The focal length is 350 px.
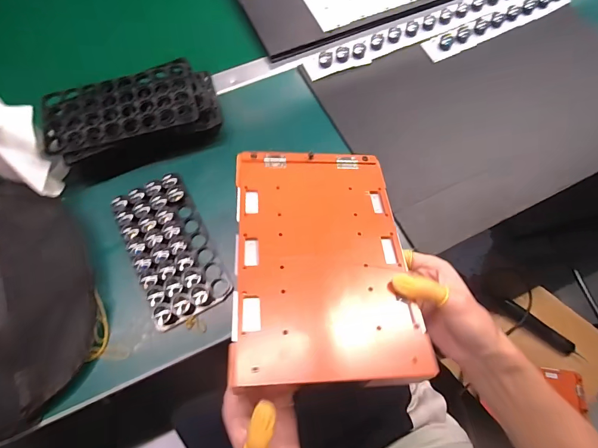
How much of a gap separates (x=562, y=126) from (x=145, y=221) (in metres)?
0.616

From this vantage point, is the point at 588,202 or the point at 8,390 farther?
the point at 588,202

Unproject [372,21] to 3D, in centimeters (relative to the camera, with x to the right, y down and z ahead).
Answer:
(12.3, -33.7, 57.7)

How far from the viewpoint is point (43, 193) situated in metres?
0.431

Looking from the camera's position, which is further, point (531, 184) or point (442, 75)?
point (442, 75)

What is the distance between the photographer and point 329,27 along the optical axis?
22.59 inches

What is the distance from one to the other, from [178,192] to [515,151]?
53.7cm

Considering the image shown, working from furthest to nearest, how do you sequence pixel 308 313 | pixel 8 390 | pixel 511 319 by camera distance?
1. pixel 511 319
2. pixel 8 390
3. pixel 308 313

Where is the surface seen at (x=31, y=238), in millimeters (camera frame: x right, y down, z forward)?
(-324, 17, 419)

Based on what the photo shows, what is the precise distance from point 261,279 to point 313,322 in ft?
0.199

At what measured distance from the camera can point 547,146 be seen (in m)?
0.528

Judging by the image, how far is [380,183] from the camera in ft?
1.293

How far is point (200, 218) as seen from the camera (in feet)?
1.537

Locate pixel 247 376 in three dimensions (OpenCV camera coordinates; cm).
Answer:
(-4.0, 11.6, 26.4)

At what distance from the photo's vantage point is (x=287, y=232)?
34.4 centimetres

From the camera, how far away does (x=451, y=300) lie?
31.2cm

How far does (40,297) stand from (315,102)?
463mm

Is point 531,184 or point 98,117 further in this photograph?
point 531,184

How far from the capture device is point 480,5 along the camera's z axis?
1.935ft

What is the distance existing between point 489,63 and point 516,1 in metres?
0.111

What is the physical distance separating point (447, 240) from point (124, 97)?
1.524ft

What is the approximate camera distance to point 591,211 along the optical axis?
104.1 centimetres

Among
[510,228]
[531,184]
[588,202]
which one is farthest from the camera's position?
[510,228]
